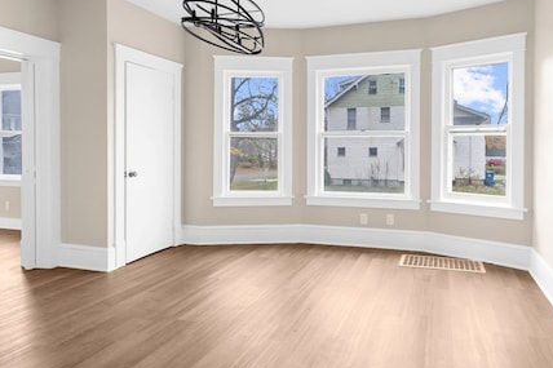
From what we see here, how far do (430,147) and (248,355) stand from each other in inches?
120

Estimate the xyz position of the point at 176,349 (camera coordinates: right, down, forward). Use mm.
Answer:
(-572, 962, 2550)

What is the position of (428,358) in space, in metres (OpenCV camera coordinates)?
(0.86, 0.98, 2.29)

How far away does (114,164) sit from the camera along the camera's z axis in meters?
4.22

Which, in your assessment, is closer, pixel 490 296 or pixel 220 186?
pixel 490 296

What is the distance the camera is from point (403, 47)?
14.5ft

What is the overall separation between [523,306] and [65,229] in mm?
4259

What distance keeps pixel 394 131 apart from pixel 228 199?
217 cm

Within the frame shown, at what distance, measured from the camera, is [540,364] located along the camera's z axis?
216cm

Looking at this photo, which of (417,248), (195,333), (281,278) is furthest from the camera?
(417,248)

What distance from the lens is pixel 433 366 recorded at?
7.24 ft

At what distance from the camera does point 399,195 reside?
467 cm

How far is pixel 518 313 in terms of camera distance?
111 inches

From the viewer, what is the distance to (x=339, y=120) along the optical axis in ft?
16.0

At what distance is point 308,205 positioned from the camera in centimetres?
507

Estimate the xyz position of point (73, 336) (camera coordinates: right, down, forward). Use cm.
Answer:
(-126, 95, 280)

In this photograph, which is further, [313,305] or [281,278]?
[281,278]

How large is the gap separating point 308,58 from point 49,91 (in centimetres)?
274

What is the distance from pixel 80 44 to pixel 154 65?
2.34ft

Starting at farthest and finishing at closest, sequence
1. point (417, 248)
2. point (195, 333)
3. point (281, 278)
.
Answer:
point (417, 248), point (281, 278), point (195, 333)

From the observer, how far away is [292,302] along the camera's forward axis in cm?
320

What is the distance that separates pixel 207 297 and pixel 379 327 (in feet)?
4.57
